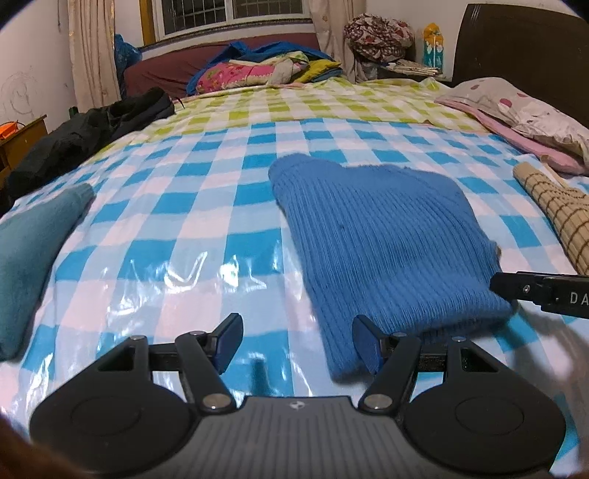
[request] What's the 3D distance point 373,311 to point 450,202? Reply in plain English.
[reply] Somewhere around 14.0 cm.
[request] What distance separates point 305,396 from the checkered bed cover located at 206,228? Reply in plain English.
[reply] Approximately 19.2 cm.
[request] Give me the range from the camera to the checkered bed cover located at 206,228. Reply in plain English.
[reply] The depth is 27.4 cm.
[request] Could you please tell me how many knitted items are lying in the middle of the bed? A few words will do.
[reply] Just one item
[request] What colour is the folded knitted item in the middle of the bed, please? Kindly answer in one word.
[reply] Blue
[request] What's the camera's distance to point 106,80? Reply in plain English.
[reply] Point 106,80 sits about 118.9 cm away.
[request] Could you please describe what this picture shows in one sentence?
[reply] A black gripper reaches over a bed spread with checked covers, where a knitted garment lies in the middle and pillows and other fabrics rest around the edges.
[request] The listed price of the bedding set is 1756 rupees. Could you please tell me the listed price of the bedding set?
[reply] The bedding set is listed at 1756 rupees.
